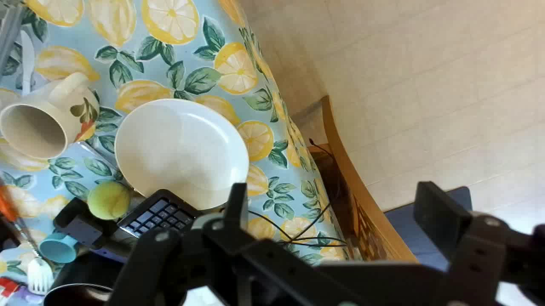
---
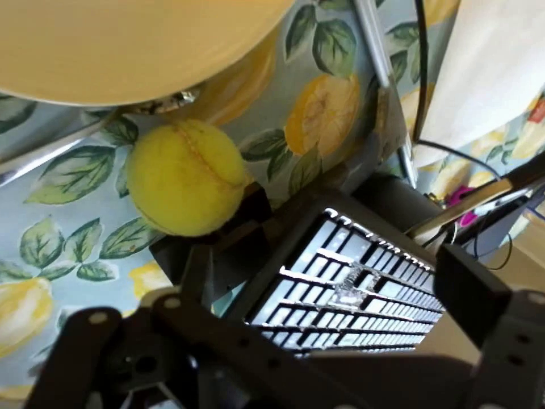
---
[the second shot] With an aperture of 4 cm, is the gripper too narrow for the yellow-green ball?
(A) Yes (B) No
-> (A) Yes
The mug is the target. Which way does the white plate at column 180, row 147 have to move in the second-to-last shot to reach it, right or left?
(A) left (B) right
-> (A) left
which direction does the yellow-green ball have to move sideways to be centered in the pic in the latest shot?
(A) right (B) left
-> (A) right
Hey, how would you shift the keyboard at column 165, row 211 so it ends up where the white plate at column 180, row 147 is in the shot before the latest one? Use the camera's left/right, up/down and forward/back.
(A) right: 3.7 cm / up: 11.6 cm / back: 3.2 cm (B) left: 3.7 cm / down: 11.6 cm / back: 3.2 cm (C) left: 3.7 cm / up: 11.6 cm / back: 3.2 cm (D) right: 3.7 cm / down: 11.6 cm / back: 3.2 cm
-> (A) right: 3.7 cm / up: 11.6 cm / back: 3.2 cm
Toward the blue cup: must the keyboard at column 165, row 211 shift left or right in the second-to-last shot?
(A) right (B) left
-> (B) left
